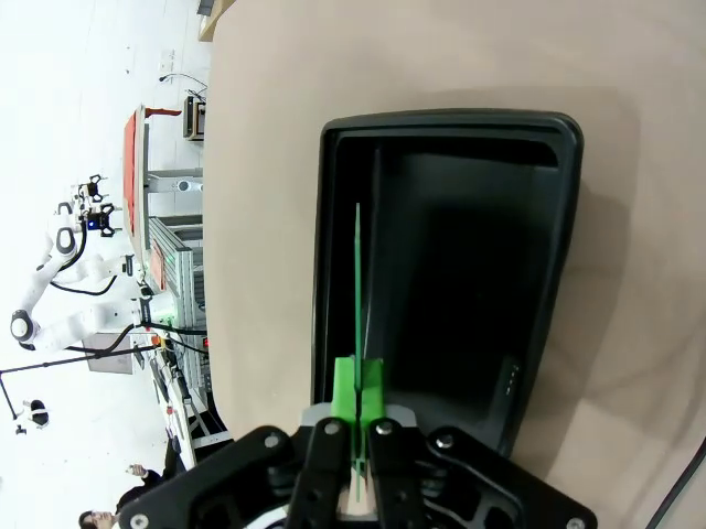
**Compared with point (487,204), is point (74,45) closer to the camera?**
no

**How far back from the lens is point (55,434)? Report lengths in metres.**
2.310

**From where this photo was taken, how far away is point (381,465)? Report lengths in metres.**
0.089

